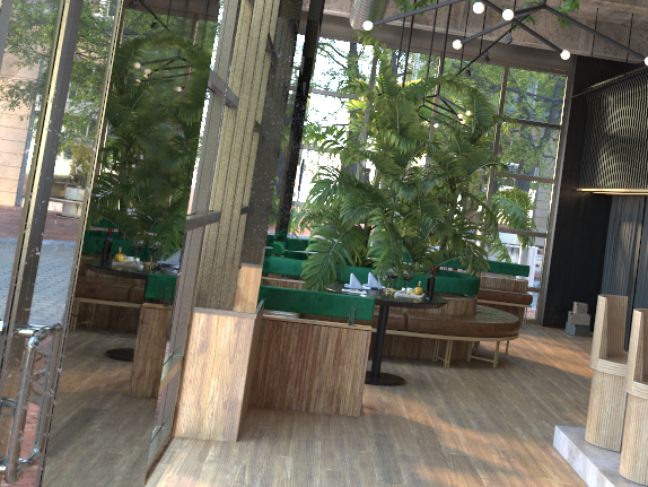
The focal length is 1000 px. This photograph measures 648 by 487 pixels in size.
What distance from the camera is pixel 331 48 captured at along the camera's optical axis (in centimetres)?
1452

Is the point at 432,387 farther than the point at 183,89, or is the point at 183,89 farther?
the point at 432,387

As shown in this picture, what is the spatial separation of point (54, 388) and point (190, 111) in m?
0.92

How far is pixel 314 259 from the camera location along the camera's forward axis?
10179 mm

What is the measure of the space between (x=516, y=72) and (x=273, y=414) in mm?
8675

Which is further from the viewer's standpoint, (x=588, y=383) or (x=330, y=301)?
(x=588, y=383)

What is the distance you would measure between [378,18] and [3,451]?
10.1 metres

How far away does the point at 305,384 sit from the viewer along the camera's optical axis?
748 centimetres

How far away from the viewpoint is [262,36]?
6.34m

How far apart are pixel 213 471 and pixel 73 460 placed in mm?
4279

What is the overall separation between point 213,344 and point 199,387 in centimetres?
27

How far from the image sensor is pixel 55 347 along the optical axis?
145 cm

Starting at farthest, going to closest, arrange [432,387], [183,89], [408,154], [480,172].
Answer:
[480,172] → [408,154] → [432,387] → [183,89]

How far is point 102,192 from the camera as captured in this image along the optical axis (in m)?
1.51

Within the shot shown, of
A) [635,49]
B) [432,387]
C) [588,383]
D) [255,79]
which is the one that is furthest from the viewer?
[635,49]

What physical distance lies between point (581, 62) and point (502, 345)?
4750 millimetres

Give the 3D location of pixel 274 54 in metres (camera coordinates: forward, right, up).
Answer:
(6.35, -0.31, 1.18)

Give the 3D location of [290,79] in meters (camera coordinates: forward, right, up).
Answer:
(6.36, -0.21, 1.03)

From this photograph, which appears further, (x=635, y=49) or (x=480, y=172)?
(x=480, y=172)

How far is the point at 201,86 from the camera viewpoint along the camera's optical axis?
7.72 ft

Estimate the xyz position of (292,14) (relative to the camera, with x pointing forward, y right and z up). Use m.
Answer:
(6.34, -0.20, 1.44)

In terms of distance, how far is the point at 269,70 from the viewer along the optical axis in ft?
20.9

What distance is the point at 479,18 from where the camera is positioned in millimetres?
13615
